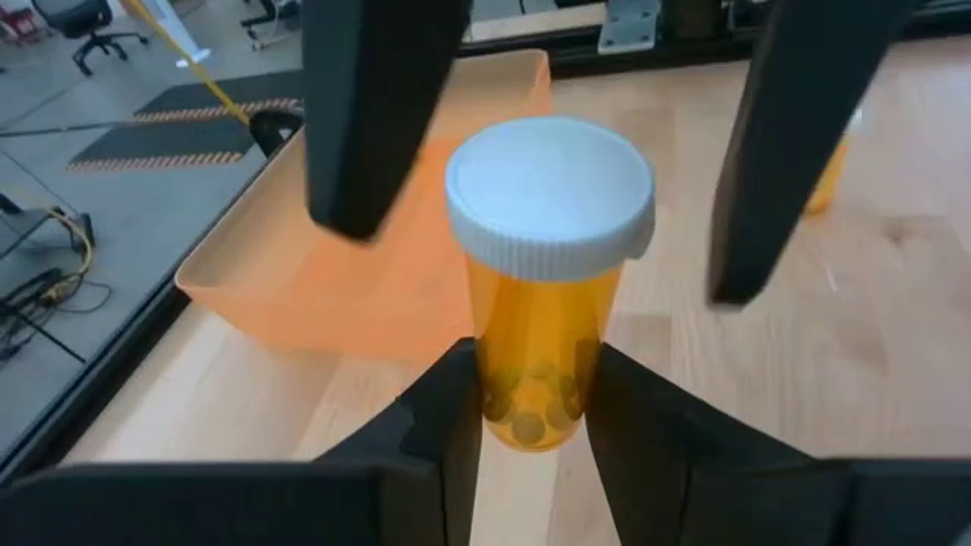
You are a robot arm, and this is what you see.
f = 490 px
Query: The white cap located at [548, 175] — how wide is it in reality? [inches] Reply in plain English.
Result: The width of the white cap located at [548, 175] is 1.0 inches.
